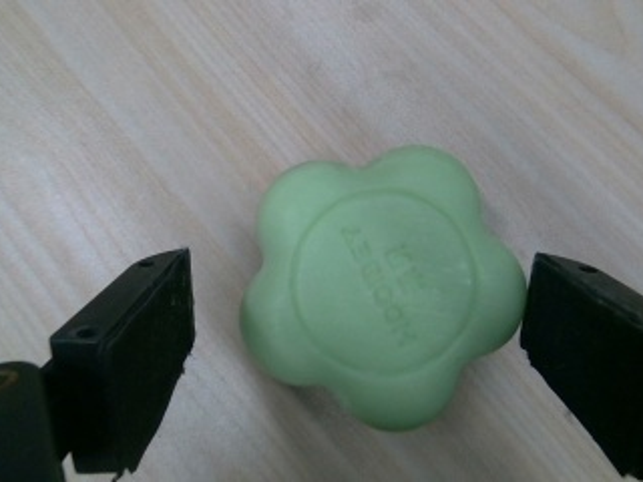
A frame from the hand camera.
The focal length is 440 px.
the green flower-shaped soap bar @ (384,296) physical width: 0.056 metres
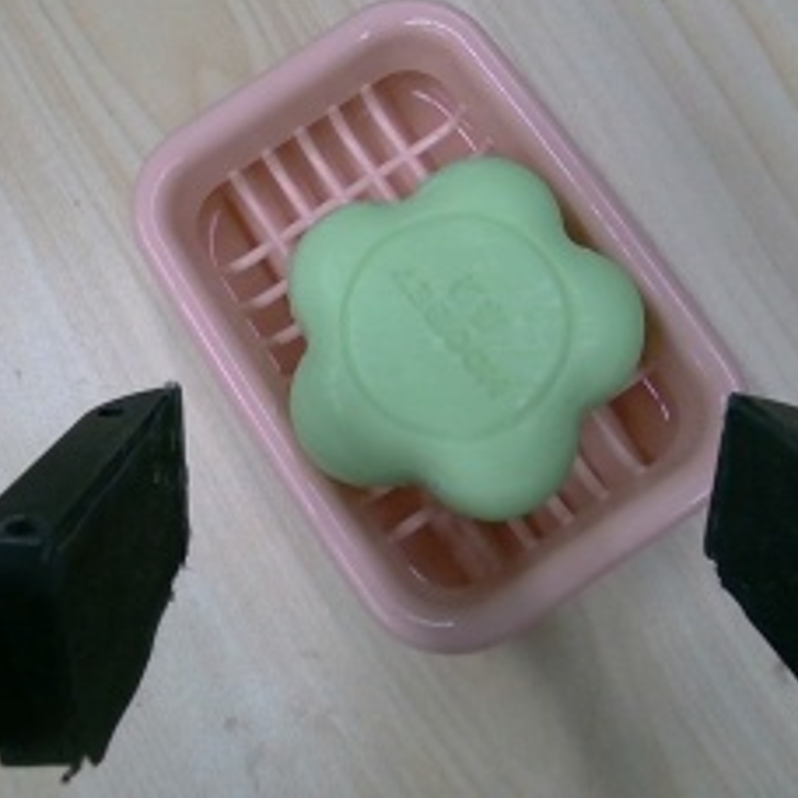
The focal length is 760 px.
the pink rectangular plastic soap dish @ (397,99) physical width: 0.084 metres
